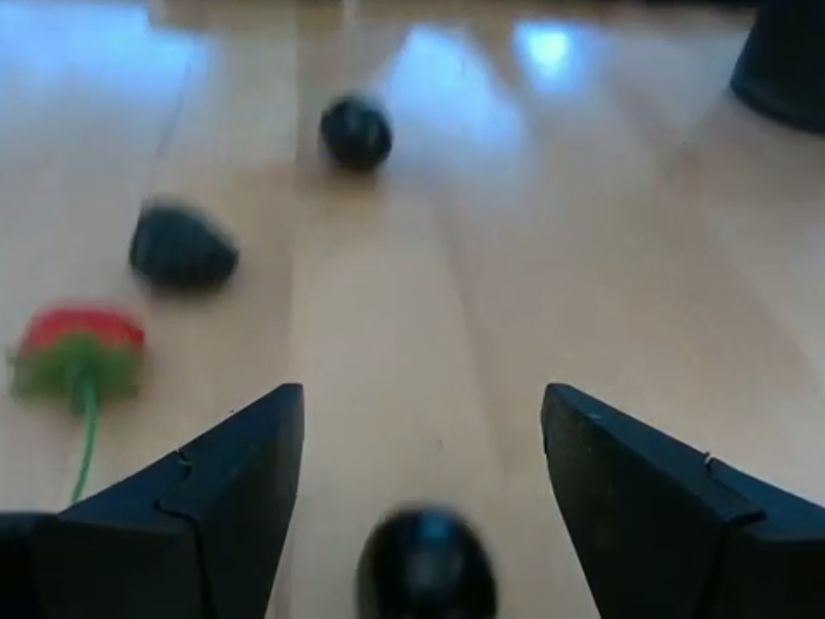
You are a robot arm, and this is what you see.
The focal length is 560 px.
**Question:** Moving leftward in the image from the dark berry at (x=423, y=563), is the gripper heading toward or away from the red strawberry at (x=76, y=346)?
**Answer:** toward

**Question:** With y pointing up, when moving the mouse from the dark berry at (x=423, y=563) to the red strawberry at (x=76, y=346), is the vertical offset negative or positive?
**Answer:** positive

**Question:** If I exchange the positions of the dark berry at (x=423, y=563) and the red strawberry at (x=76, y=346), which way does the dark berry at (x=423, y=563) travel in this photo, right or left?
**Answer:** left

